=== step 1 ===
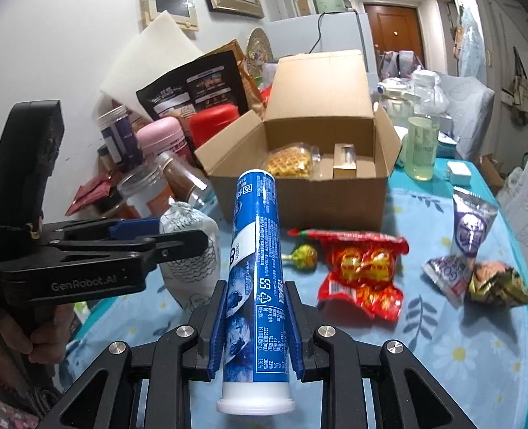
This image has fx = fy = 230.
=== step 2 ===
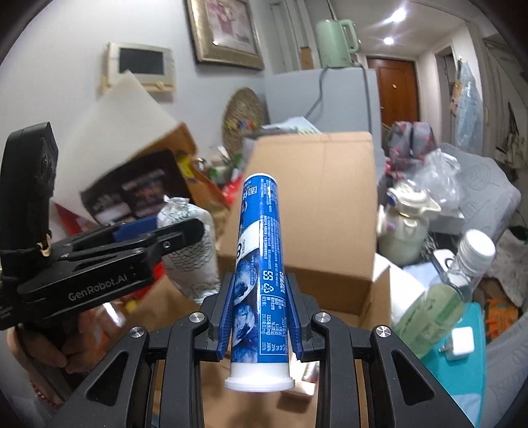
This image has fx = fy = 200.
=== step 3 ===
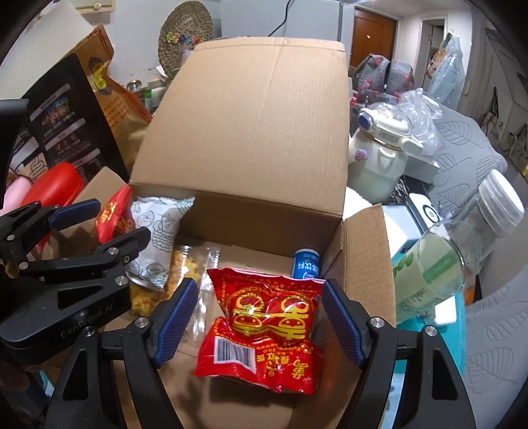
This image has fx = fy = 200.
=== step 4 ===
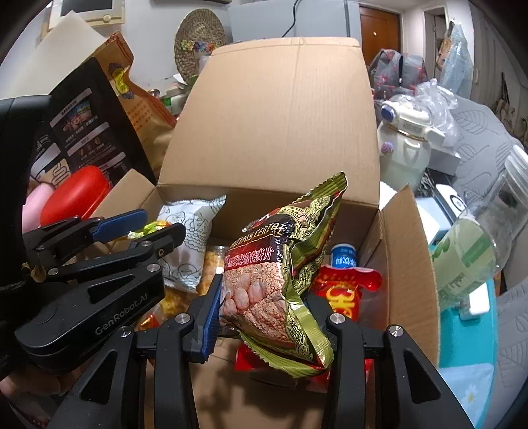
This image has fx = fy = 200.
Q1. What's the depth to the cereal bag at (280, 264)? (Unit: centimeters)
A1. 7.8 cm

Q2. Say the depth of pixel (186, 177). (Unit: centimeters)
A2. 20.0 cm

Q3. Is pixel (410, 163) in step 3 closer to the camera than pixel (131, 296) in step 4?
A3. No

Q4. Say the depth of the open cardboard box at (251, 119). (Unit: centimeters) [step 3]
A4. 18.3 cm

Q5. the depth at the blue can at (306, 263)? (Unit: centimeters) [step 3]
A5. 20.1 cm

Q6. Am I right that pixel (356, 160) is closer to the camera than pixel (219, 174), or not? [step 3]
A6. No

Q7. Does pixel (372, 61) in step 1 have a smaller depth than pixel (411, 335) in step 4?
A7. No

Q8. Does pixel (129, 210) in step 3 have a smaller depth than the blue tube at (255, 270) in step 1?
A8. No

